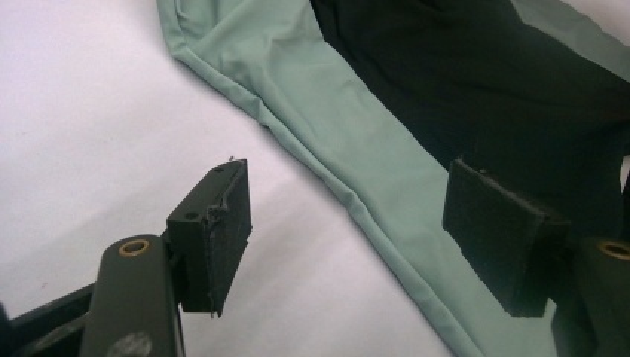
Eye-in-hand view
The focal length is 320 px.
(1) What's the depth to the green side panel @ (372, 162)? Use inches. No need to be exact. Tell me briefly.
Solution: The green side panel @ (372, 162) sits about 6 inches away.
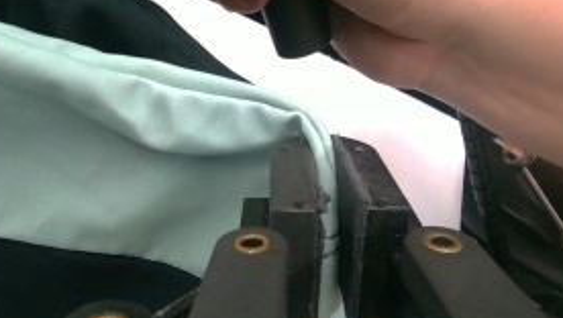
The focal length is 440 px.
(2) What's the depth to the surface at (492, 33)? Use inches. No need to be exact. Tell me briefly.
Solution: The surface at (492, 33) sits about 6 inches away.
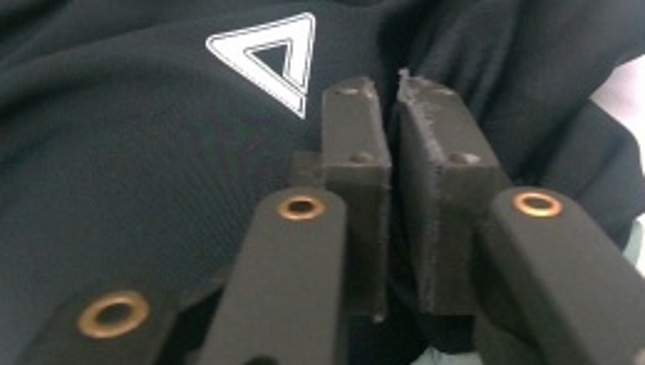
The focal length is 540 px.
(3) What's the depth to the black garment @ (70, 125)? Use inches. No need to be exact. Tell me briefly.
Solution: The black garment @ (70, 125) sits about 5 inches away.
